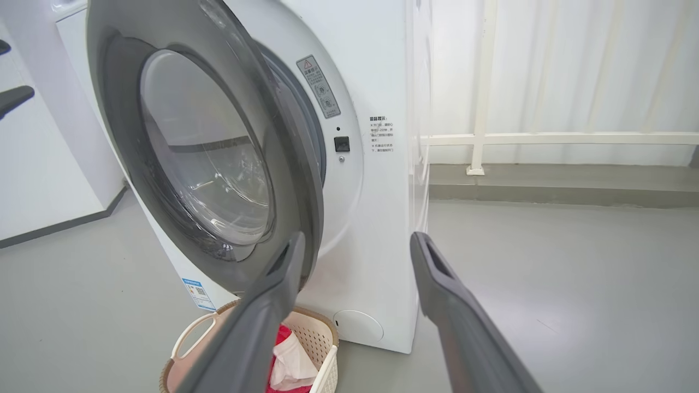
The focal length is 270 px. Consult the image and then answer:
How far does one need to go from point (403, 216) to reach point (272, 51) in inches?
11.63

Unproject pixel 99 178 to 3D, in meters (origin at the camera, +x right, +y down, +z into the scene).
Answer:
(-1.337, -0.084, 1.418)

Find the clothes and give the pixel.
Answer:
(283, 335)

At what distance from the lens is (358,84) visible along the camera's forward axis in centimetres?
33.4

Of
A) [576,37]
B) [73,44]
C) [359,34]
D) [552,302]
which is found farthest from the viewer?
[576,37]

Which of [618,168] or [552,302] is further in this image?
[618,168]

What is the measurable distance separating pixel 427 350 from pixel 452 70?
1.04 meters

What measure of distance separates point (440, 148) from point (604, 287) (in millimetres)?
784

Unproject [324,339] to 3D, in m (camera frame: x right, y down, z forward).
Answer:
(-0.043, 0.272, 0.502)

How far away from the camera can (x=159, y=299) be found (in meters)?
0.84

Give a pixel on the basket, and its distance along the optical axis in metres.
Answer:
[327,370], 0.423 metres

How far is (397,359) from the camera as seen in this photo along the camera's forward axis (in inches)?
21.93

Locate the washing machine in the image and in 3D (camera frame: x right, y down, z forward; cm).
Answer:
(383, 245), at (5.8, 8.3, 43.6)

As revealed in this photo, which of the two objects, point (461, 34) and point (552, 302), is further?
point (461, 34)

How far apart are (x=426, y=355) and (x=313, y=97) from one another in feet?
1.81

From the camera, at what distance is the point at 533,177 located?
118.2 cm

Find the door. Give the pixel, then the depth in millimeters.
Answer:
[122,136], 474 millimeters

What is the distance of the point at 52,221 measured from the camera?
1.29 m

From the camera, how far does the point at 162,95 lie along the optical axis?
434mm

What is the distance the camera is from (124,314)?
793 mm

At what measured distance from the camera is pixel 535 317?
0.62m
